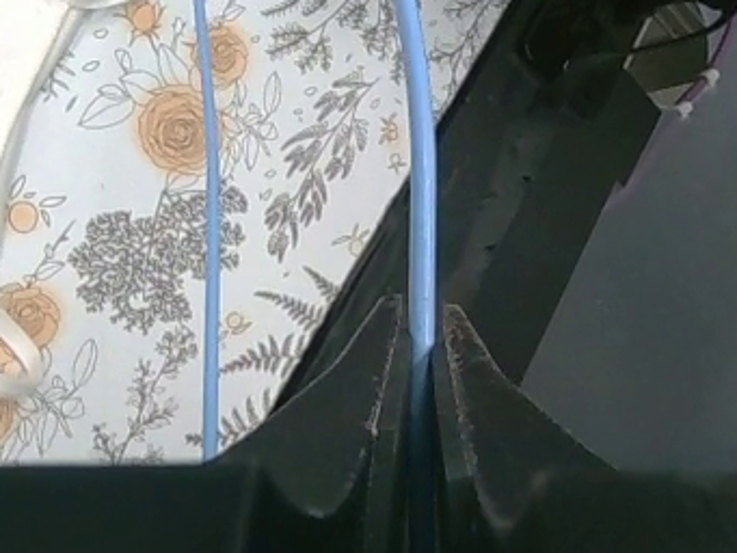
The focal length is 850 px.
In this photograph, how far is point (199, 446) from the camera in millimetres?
395

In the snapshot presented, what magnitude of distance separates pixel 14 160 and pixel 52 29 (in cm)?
5.7

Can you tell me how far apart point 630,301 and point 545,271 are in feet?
0.241

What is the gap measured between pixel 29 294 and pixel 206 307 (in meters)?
0.075

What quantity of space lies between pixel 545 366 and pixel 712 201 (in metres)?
0.187

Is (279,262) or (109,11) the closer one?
(109,11)

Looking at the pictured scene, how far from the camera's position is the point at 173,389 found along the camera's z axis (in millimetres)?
389

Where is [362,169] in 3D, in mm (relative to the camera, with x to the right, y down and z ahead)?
(-3, -56, 436)

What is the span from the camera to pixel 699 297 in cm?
56.3

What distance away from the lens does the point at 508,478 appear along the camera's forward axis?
0.074 meters

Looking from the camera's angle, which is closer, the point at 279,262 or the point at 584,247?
the point at 279,262

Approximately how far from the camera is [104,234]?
14.75 inches

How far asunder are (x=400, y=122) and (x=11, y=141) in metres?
0.191

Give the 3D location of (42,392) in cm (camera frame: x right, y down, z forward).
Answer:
(-13.4, 4.7, 36.3)

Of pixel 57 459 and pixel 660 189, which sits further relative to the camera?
pixel 660 189

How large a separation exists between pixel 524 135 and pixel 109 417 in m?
0.273

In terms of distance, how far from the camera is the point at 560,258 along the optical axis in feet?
1.644

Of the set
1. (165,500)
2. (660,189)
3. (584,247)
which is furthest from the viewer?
(660,189)

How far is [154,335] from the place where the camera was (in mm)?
385

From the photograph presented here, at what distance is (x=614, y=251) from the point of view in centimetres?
52.4

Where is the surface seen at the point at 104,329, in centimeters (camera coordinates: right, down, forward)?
(-11.3, 2.2, 37.5)

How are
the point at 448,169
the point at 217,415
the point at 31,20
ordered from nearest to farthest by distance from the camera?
the point at 31,20
the point at 217,415
the point at 448,169

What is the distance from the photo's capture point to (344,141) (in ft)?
1.415
